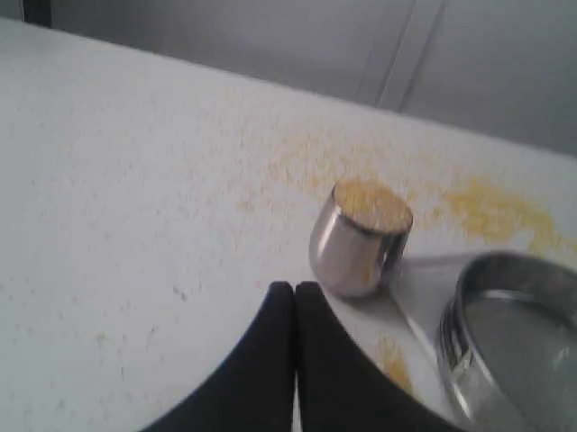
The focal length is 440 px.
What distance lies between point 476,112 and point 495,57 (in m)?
0.142

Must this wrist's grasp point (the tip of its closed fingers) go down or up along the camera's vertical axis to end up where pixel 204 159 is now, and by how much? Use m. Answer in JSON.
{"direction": "up", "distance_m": 0.072}

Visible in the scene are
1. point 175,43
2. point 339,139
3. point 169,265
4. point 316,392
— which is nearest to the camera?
point 316,392

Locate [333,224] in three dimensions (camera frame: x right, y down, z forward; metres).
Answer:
(0.034, 0.021, 0.334)

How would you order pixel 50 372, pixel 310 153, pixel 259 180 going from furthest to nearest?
pixel 310 153 > pixel 259 180 > pixel 50 372

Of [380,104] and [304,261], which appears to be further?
[380,104]

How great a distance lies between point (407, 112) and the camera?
3.786ft

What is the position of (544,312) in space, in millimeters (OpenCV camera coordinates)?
(225, 103, 395)

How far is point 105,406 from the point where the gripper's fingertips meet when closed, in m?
0.190

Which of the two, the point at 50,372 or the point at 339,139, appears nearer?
the point at 50,372

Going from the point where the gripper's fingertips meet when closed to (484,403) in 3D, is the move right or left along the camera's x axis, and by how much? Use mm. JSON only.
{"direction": "right", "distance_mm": 115}

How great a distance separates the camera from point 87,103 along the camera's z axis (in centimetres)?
51.8

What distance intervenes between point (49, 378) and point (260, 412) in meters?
0.247

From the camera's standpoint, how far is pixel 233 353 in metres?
0.082

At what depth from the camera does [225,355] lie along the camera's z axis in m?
0.296

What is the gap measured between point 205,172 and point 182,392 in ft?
0.799

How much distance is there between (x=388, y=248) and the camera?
0.328 m

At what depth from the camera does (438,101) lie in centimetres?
113.4

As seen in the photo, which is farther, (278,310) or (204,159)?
(204,159)

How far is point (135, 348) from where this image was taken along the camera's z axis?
0.285 meters

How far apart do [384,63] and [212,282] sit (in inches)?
34.90

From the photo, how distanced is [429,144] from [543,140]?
0.690 m

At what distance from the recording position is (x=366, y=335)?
33.9 centimetres

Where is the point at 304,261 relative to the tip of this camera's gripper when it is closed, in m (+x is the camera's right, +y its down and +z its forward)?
(0.013, 0.025, 0.270)

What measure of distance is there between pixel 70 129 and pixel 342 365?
468 mm

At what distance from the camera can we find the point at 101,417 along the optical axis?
0.812ft

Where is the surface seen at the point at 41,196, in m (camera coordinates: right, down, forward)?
(-0.206, 0.000, 0.375)
